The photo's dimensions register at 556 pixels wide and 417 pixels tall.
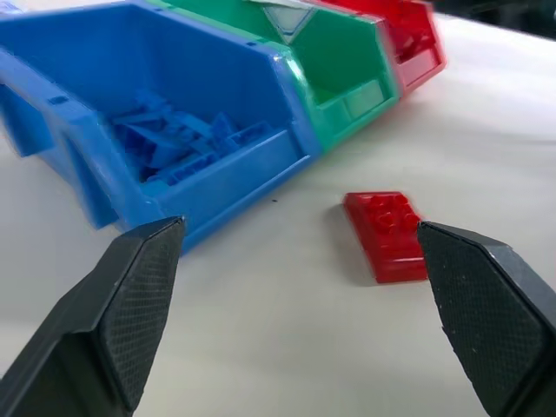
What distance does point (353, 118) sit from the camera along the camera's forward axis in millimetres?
249

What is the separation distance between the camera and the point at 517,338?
0.062 meters

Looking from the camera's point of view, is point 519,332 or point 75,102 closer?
point 519,332

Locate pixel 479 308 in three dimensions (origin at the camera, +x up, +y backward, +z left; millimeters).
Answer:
(-21, -72, -43)

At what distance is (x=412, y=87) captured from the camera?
313mm

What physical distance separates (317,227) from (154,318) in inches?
5.79

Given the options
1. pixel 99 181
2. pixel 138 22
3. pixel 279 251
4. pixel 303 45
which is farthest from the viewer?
pixel 303 45

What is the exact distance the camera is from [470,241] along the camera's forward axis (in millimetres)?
78

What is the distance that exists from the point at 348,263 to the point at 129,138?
6.64 inches

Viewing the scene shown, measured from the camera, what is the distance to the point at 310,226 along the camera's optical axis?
0.700ft

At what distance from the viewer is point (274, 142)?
0.631 ft

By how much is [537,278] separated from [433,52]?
1.181ft

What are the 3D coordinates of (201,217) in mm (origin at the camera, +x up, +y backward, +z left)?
(-3, -161, 35)

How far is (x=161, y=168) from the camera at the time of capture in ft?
0.730

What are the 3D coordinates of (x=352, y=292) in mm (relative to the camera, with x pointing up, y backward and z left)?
(-43, -180, -39)

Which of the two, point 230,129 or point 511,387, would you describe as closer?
point 511,387

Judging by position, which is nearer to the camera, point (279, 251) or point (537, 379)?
point (537, 379)

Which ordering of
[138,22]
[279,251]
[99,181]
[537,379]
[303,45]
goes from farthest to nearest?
[303,45] > [138,22] > [279,251] > [99,181] > [537,379]

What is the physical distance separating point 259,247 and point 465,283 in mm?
132

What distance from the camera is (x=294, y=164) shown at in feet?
0.664

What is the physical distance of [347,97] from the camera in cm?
24.5

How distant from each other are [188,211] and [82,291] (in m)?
0.095

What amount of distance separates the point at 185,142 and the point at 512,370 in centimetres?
21.7
